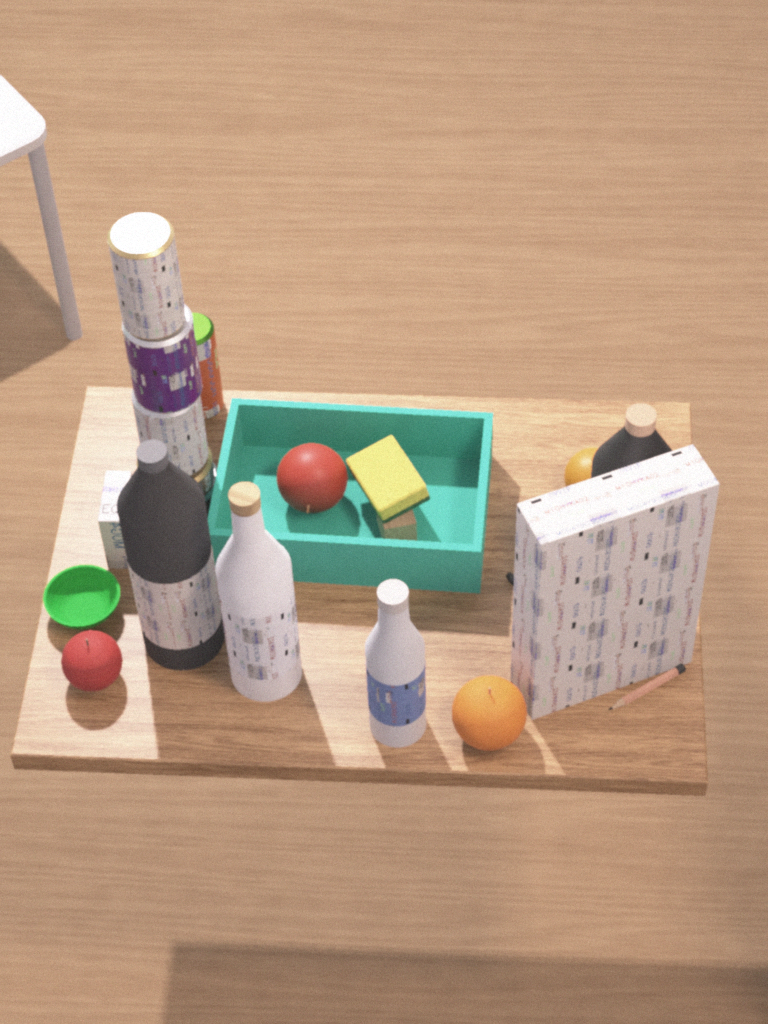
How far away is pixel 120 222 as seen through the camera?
2.023 m

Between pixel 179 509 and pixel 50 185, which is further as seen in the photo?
pixel 50 185

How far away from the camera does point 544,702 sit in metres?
2.112

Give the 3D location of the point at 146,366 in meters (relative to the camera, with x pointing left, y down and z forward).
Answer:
(0.247, -0.151, 2.112)

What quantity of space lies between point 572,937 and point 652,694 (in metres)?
0.733

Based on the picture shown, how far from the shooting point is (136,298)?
6.690 ft

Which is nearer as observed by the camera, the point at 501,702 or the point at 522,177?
the point at 501,702

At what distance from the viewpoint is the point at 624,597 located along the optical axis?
2022 millimetres

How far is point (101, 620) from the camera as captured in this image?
2.193 metres

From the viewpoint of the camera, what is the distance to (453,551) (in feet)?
7.156

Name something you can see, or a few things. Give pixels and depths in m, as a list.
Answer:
- can [165,369]: 2.114 m

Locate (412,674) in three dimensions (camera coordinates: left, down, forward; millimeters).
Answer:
(-28, 161, 2018)

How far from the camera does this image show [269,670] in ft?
6.921

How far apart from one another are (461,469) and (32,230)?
1586 mm

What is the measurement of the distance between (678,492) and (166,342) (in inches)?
21.65

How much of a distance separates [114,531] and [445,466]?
1.294 ft

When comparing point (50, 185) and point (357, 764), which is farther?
point (50, 185)

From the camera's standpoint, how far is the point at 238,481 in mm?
2341
